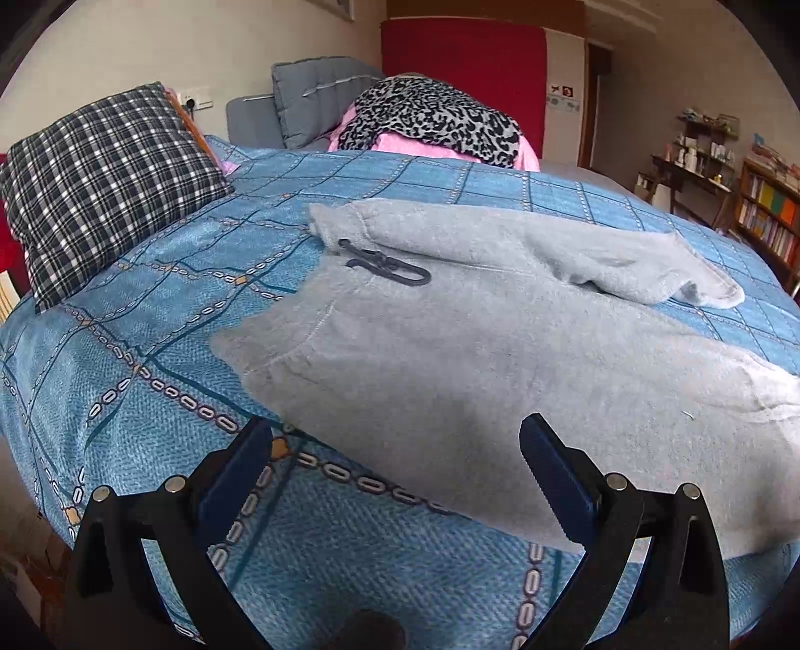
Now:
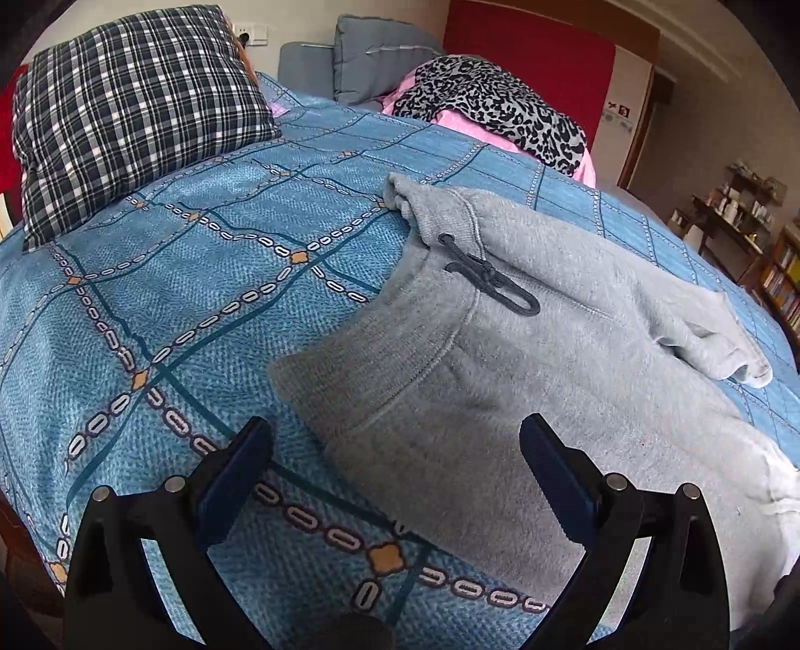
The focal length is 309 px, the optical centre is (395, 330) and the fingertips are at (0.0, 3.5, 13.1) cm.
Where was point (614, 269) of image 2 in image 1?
[499, 229]
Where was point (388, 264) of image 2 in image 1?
[307, 272]
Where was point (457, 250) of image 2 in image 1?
[354, 249]
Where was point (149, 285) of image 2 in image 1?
[140, 319]
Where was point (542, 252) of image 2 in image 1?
[418, 232]
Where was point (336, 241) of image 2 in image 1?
[269, 265]
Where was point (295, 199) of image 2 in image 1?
[241, 241]
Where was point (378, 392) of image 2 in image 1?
[277, 345]
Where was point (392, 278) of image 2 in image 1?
[305, 280]
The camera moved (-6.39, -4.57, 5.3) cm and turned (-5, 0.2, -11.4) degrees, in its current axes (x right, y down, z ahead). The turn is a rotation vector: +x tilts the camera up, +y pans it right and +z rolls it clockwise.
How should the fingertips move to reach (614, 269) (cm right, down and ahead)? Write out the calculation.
Same point in image 1: (499, 229)
Lens distortion: too large to triangulate
Depth ≈ 19.7 cm
Right of the camera ≈ 17.4 cm
Down from the camera ≈ -4.9 cm
From the fingertips = (right, down, depth) - fingertips = (17.4, -4.9, 19.7) - (0.0, 3.5, 13.1) = (17.4, -8.4, 6.6) cm
Would the fingertips close on that exact spot? no
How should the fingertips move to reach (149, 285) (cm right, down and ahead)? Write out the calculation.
Same point in image 1: (140, 319)
Lens distortion: too large to triangulate
Depth ≈ 15.6 cm
Right of the camera ≈ -16.5 cm
Down from the camera ≈ -3.0 cm
From the fingertips = (right, down, depth) - fingertips = (-16.5, -3.0, 15.6) - (0.0, 3.5, 13.1) = (-16.5, -6.5, 2.5) cm
Would the fingertips close on that exact spot? no
